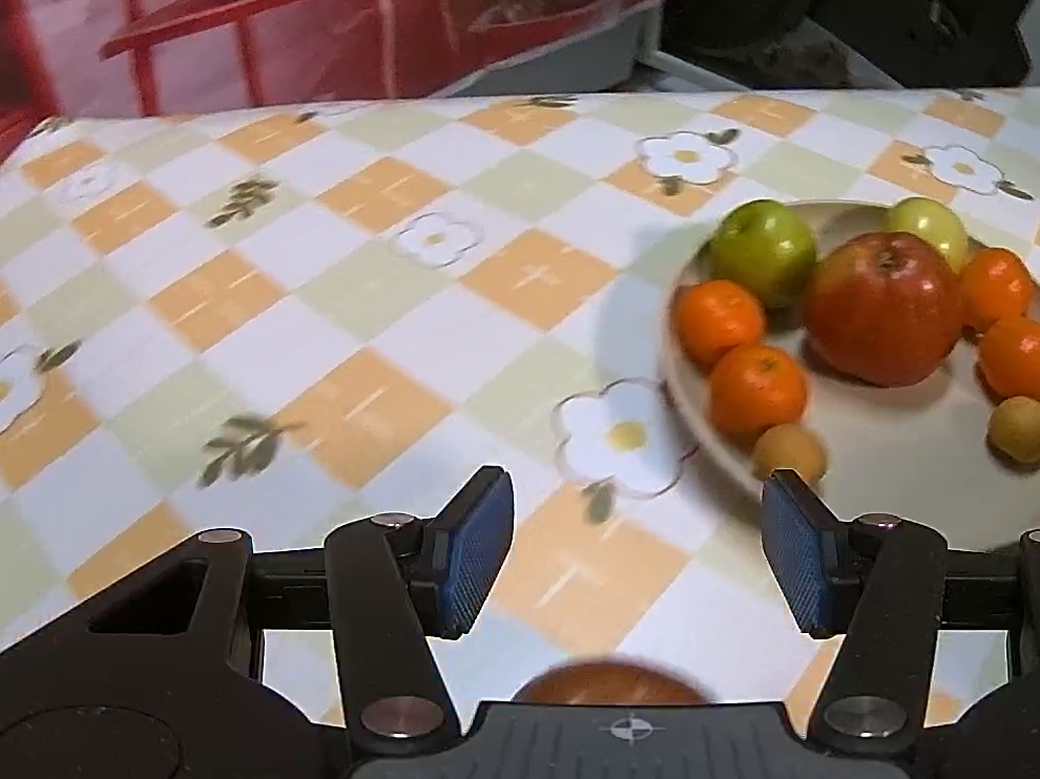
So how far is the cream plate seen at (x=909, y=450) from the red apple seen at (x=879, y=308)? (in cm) Around 6.0 centimeters.
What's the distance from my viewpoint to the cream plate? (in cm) Around 29.8 centimeters.
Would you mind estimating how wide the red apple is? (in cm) Around 6.3 centimeters.
